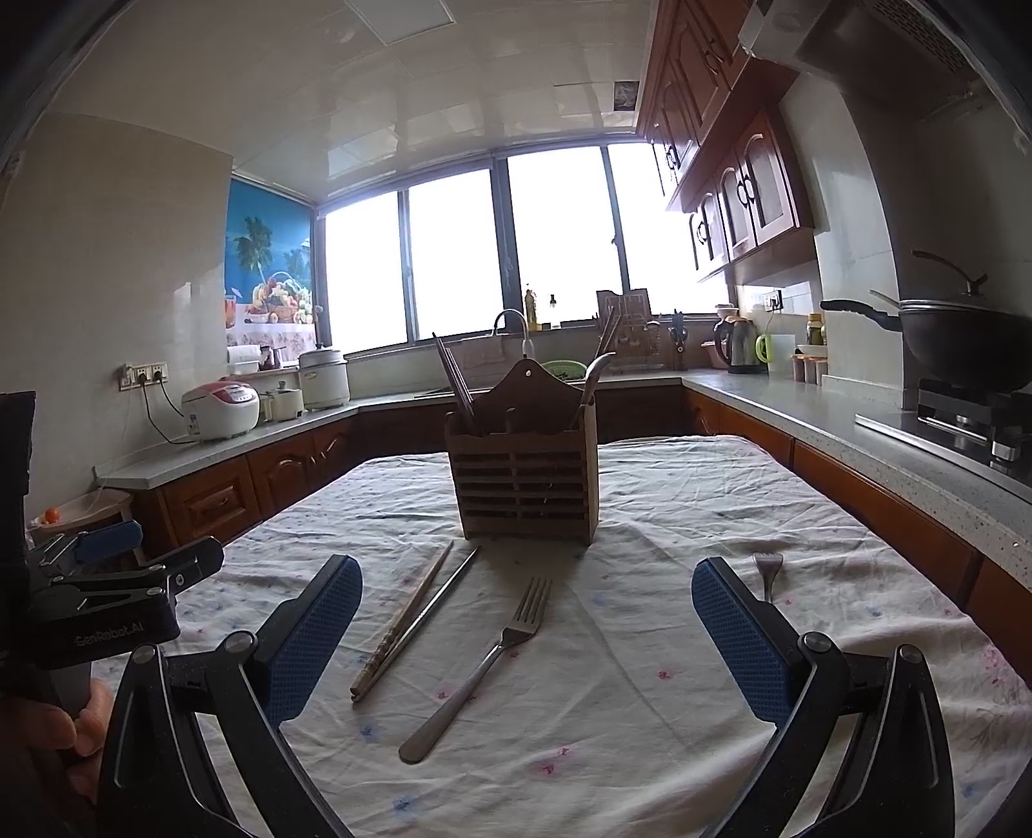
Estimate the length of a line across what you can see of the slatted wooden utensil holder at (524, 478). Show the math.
True size ≈ 18.9 cm
Edges: (521, 360), (521, 535)
Apparent size = 535 - 360 = 175 px
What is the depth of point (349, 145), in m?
1.61
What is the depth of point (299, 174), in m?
1.75
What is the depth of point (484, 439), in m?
0.39
